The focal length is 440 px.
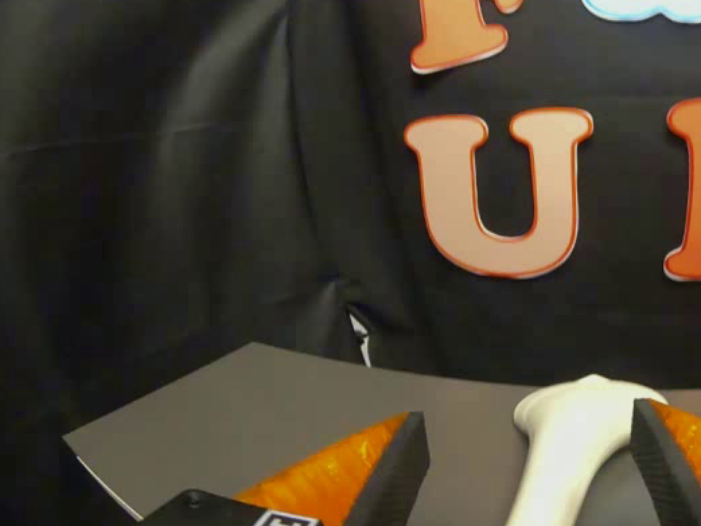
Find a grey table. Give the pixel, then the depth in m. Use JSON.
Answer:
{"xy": [242, 410], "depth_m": 0.404}

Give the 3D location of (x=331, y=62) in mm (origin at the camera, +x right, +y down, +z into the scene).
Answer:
(-75, -485, 872)

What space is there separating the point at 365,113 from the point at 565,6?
46.8 cm

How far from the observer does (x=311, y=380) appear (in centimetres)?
45.6

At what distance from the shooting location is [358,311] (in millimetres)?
1041

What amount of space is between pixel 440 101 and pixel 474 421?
0.634m

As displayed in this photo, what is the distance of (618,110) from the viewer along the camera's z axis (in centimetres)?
54.3

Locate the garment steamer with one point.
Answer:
(549,505)

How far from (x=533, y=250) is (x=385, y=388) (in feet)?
1.382

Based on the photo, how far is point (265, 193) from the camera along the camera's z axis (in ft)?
2.986

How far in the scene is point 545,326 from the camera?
0.715 m

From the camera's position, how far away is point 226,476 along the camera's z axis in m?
0.301

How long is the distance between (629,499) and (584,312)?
524mm

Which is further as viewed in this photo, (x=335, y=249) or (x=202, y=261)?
(x=335, y=249)

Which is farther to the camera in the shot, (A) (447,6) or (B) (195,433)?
(A) (447,6)

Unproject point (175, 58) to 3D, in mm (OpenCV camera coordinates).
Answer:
(-371, -408, 698)

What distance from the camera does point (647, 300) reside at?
58.3cm

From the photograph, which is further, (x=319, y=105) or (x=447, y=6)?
(x=319, y=105)

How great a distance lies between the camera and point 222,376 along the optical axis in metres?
0.483
